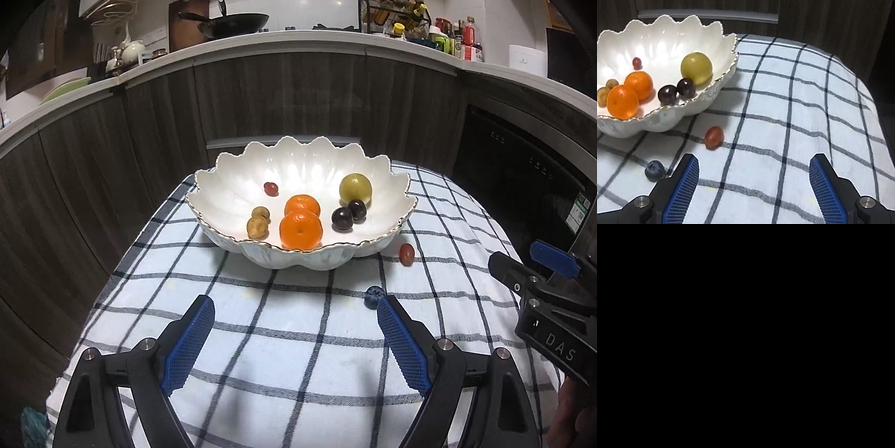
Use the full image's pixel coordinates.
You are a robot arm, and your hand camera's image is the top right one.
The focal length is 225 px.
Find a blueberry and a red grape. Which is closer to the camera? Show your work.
Blueberry: pixel (654, 170), depth ~ 20.3 cm
Red grape: pixel (713, 137), depth ~ 24.4 cm
Comparison: 20.3 < 24.4
Closer: blueberry
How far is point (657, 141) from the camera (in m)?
0.248
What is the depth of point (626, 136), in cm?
21.4
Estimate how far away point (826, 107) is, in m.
0.302
